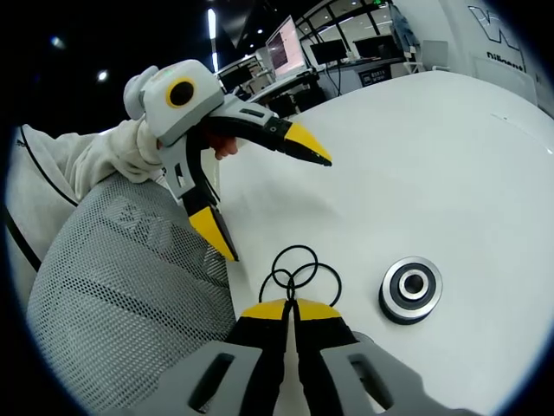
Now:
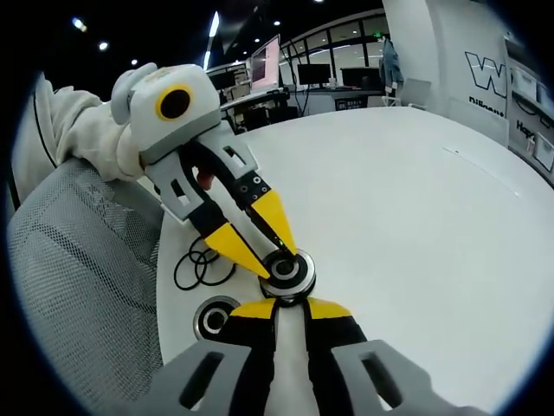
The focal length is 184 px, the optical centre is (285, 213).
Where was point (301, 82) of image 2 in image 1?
[319, 62]
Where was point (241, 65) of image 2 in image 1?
[252, 58]
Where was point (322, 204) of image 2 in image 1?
[414, 192]
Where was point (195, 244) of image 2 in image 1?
[277, 260]
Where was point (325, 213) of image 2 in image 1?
[421, 203]
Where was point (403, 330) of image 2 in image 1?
[503, 320]
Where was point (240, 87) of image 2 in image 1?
[257, 78]
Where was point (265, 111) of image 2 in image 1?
[289, 97]
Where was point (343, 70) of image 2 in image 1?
[356, 43]
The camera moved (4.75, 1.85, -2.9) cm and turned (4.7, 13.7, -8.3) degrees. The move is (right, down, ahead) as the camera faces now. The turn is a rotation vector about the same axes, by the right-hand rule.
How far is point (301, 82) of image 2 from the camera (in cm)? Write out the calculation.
Same point in image 1: (319, 62)
Lens distortion: too large to triangulate
Depth by eye ≈ 211.5 cm
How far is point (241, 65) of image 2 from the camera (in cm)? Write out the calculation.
Same point in image 1: (252, 58)
Lens distortion: too large to triangulate
Depth by eye ≈ 362.5 cm
